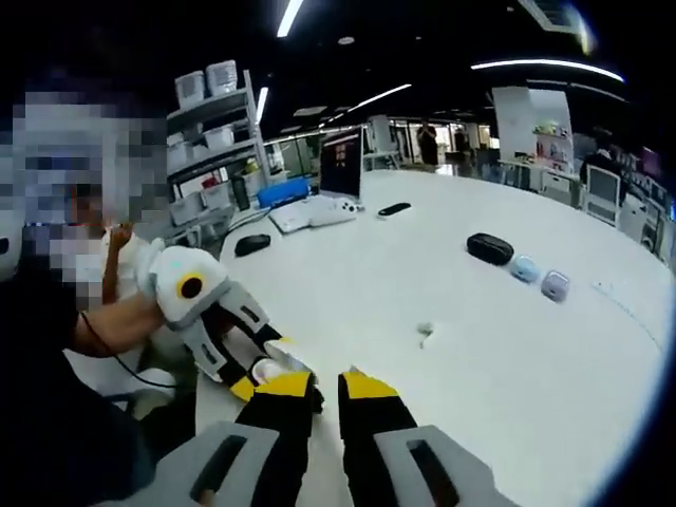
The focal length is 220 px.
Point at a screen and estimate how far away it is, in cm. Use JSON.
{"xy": [340, 164], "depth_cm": 70.3}
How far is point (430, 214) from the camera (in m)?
0.532
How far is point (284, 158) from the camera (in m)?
5.681
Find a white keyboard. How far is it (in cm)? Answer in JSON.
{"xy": [312, 213], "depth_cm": 61.0}
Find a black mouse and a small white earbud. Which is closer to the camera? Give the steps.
Black mouse: pixel (251, 244), depth: about 52.9 cm
Small white earbud: pixel (425, 331), depth: about 22.4 cm
Depths: 22.4 < 52.9
Closer to the camera: small white earbud
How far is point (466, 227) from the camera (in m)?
0.427
